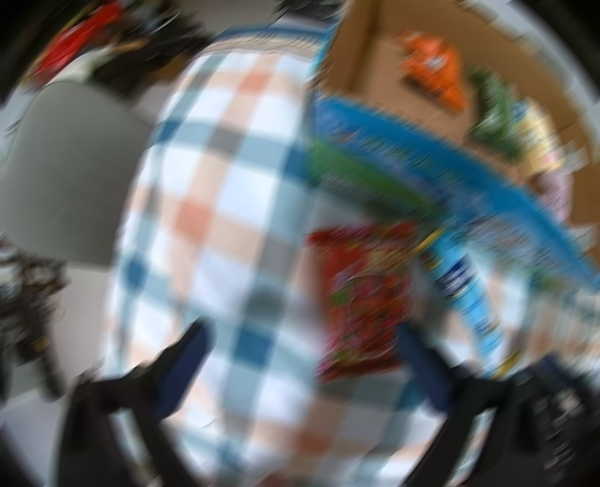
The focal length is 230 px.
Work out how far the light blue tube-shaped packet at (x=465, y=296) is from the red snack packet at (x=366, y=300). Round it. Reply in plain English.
The direct distance between the light blue tube-shaped packet at (x=465, y=296) and the red snack packet at (x=366, y=300) works out to 9 centimetres.

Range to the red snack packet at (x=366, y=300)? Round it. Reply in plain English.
The photo places the red snack packet at (x=366, y=300) at a depth of 14 centimetres.

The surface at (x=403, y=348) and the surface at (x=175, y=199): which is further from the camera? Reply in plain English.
Looking at the surface at (x=403, y=348) and the surface at (x=175, y=199), the one further back is the surface at (x=175, y=199).

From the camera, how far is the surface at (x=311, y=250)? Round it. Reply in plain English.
Judging by eye, the surface at (x=311, y=250) is 16 centimetres from the camera.

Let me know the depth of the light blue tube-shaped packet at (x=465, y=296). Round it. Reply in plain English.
From where the picture was taken, the light blue tube-shaped packet at (x=465, y=296) is about 15 centimetres away.

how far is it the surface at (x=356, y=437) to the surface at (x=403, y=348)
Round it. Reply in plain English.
The surface at (x=403, y=348) lies at a distance from the surface at (x=356, y=437) of about 12 centimetres.

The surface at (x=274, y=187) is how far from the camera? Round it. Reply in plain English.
The surface at (x=274, y=187) sits 17 centimetres from the camera.

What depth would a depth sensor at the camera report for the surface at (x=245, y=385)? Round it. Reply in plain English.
Relative to the camera, the surface at (x=245, y=385) sits at a depth of 15 centimetres.

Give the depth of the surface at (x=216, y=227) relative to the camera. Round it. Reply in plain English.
From the viewpoint of this photo, the surface at (x=216, y=227) is 17 centimetres away.

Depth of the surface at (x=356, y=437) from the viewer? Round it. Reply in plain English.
The surface at (x=356, y=437) lies at roughly 14 centimetres from the camera.

